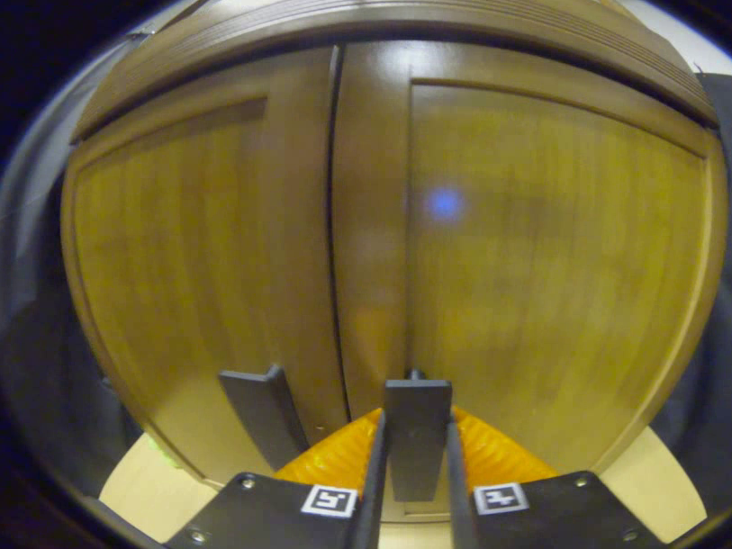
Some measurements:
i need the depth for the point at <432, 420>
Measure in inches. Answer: It's 4.5in away.
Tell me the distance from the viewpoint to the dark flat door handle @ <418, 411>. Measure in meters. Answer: Its depth is about 0.116m.
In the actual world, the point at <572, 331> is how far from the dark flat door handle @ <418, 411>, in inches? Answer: It comes to 3.9in.
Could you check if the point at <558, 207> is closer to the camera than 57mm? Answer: No.
